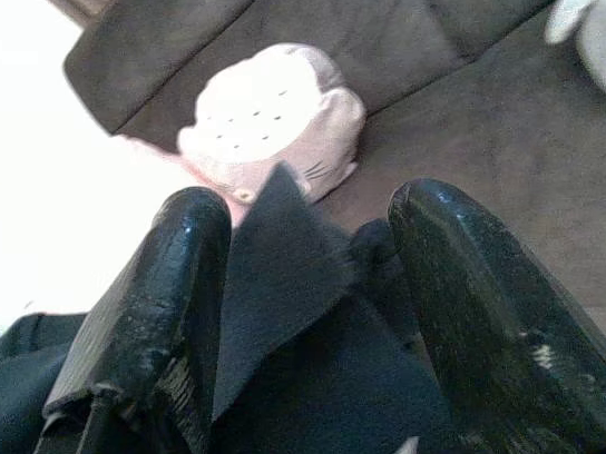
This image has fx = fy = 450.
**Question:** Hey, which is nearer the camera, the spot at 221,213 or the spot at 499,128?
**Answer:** the spot at 221,213

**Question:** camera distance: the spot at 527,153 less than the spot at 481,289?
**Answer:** no

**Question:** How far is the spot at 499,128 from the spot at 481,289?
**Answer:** roughly 26.4 in

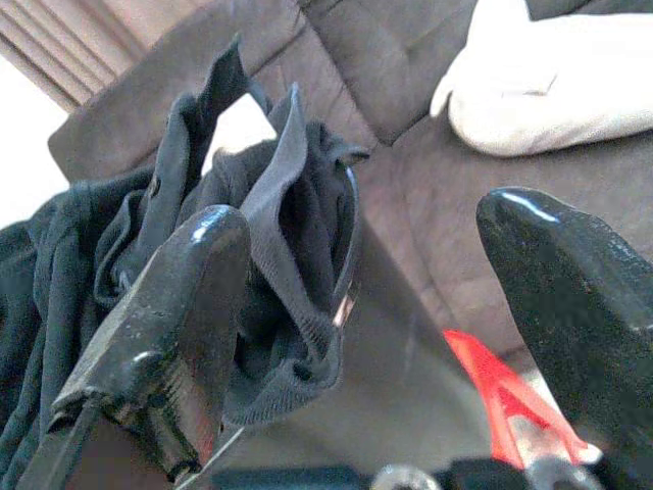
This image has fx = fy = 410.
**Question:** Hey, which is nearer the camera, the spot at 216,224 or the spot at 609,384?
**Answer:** the spot at 609,384

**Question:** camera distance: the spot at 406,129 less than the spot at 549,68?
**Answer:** no

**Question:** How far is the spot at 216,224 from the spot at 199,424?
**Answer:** roughly 1.4 in

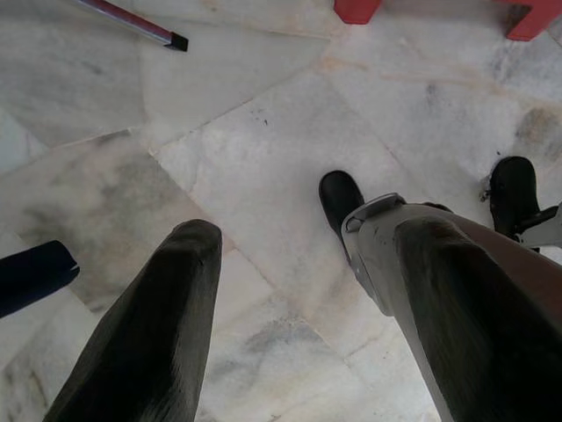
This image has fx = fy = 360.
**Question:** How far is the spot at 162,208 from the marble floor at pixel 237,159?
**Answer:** roughly 6.5 in

